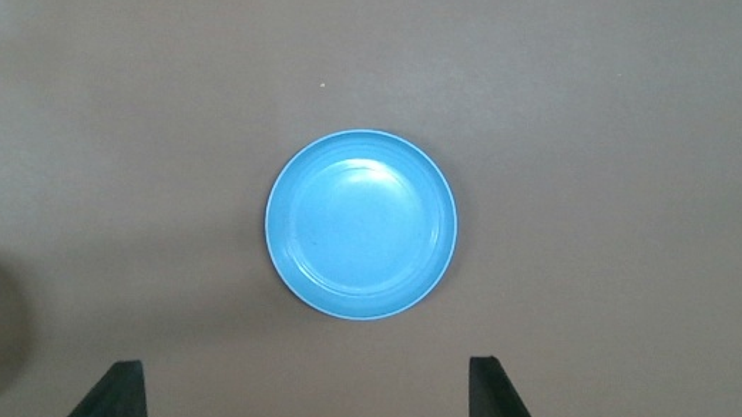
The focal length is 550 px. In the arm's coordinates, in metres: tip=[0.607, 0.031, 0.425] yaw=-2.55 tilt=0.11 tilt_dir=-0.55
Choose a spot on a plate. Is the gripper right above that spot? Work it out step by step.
Plate: at (361, 215)
Spot straight below the gripper: (348, 216)
Error right in the picture ≈ 0.013 m
Error up in the picture ≈ 0.001 m
Picture right, in the arm's axes = (cos(yaw), sin(yaw)) = (cos(-2.55), sin(-2.55)) = (-0.830, -0.558)
Picture up, in the arm's axes = (-sin(yaw), cos(yaw)) = (0.558, -0.830)
Move = error right × picture right + error up × picture up = 0.013 × (-0.830, -0.558) + 0.001 × (0.558, -0.830) = (-0.010, -0.008) m
Goal = tip + move = (0.607, 0.031) + (-0.010, -0.008) = (0.597, 0.023) m
Distance to move = √((-0.010)² + (-0.008)²) = 0.013 m
Lined up (within 0.02 m)? 0.013 < 0.02, so yes
